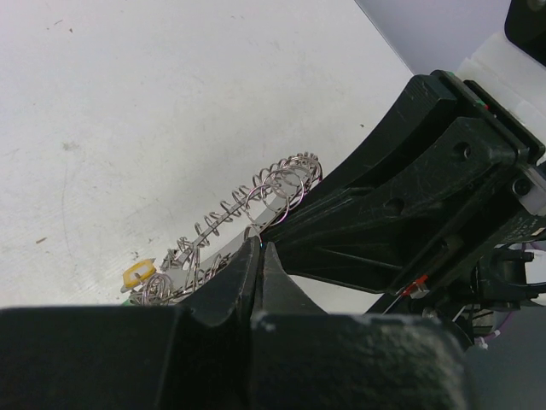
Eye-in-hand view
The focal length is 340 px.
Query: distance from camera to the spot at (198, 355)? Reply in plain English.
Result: I'd say 4.6 cm.
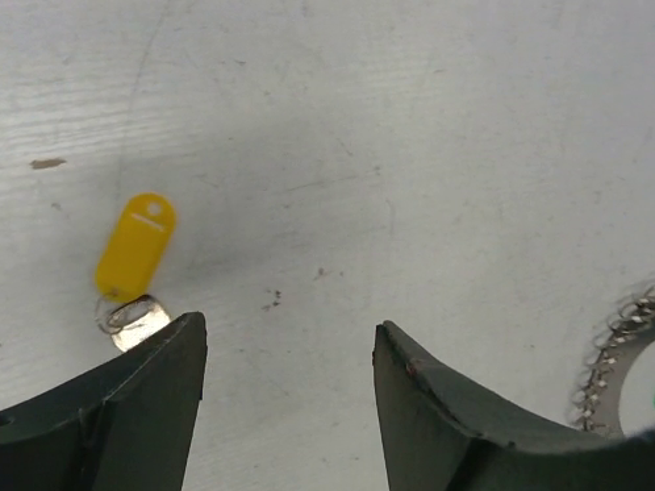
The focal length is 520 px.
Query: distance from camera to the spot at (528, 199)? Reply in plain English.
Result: I'd say 29.6 cm.
